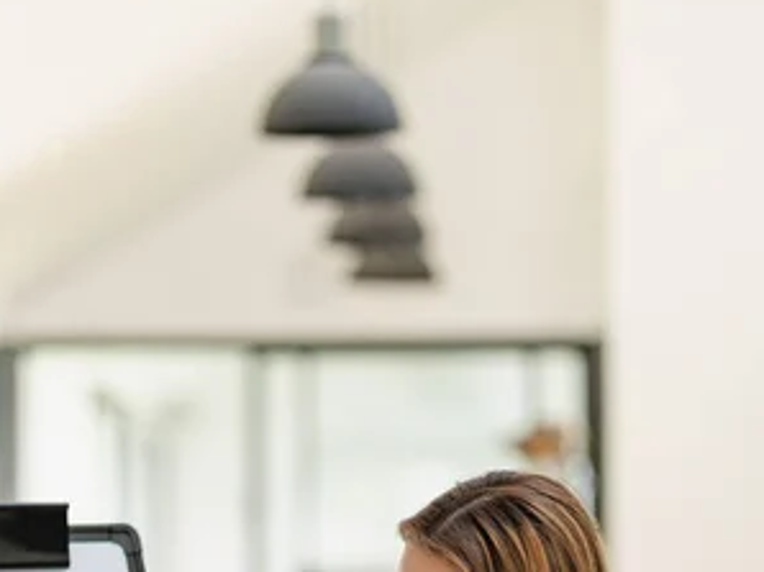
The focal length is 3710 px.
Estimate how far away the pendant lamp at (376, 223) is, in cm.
994.8
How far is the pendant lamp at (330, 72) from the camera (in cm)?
648.9
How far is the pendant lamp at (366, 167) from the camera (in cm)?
799.1
